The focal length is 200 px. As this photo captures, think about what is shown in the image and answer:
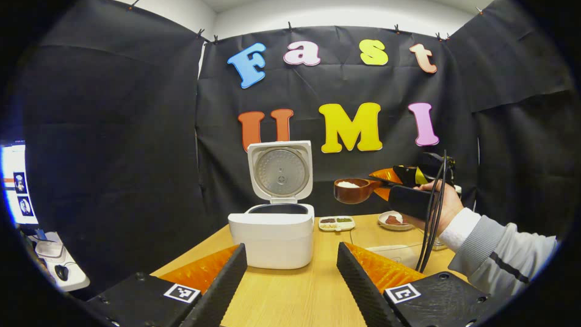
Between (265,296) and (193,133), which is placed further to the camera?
(193,133)

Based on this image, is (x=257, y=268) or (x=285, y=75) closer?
(x=257, y=268)

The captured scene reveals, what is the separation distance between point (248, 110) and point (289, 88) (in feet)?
0.882

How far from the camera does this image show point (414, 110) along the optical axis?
0.893 meters

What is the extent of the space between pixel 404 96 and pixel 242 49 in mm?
1041

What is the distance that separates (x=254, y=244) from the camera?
1.419 ft

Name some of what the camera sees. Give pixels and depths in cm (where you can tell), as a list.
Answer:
- grey sleeve [499, 253]
- white rice cooker [273, 238]: 42.4 cm
- wooden spoon [351, 190]
- wooden table [288, 299]: 32.2 cm

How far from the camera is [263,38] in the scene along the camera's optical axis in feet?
3.276

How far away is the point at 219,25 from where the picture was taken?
1094 mm

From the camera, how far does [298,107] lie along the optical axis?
3.285 feet

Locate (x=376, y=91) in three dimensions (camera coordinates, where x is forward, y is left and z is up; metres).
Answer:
(0.938, -0.474, 0.457)

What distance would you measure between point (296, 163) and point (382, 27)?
51.69 inches

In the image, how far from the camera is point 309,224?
17.31 inches

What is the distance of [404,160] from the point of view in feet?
3.001

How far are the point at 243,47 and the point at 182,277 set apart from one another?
1.327 m

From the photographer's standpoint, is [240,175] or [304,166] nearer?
[304,166]

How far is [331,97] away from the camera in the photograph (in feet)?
3.183

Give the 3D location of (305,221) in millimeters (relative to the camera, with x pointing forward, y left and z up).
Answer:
(428, -33, -152)
